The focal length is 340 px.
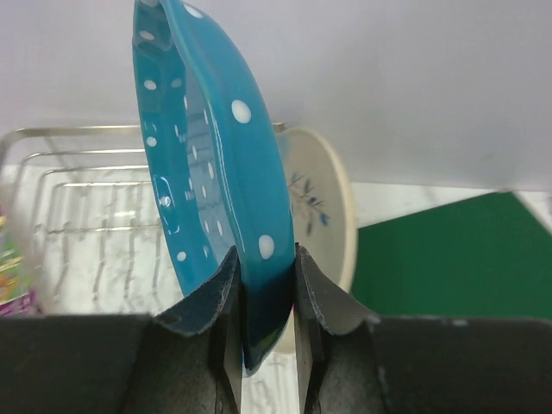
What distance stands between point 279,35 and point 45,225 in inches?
14.26

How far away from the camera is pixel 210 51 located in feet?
0.36

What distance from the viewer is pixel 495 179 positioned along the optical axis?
0.49 meters

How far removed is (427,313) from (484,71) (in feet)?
0.85

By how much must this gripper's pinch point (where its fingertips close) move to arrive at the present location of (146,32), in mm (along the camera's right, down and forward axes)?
(-68, -117, 33)

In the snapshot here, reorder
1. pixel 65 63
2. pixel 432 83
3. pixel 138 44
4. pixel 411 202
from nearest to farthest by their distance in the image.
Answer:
pixel 138 44 < pixel 65 63 < pixel 432 83 < pixel 411 202

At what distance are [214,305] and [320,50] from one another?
26.5 centimetres

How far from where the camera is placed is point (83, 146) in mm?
398

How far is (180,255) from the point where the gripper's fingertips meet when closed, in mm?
107

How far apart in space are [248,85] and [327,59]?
0.696ft

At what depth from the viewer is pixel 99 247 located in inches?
16.26

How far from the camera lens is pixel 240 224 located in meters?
0.11

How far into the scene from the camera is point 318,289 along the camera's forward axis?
9.5cm

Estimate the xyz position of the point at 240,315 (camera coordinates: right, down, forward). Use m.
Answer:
(-0.012, 0.037, 0.115)

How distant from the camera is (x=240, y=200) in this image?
10.6 cm

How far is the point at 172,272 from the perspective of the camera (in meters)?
0.41

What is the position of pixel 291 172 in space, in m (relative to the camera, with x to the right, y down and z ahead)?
(0.016, -0.034, 0.325)

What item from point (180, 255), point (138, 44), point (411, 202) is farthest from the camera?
point (411, 202)

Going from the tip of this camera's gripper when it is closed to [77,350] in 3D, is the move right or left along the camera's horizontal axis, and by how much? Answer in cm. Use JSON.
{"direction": "left", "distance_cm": 1.7}

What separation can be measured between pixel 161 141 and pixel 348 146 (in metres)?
0.26

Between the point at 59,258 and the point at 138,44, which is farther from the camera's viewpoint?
the point at 59,258

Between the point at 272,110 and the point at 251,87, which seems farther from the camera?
the point at 272,110

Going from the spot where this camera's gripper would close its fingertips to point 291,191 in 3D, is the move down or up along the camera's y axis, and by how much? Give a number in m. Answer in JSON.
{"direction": "up", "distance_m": 0.036}

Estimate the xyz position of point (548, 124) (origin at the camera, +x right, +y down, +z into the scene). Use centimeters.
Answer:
(31.2, -9.5, 38.0)

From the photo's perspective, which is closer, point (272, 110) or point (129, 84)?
point (129, 84)

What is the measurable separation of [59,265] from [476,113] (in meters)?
0.51

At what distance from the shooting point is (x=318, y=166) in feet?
0.93
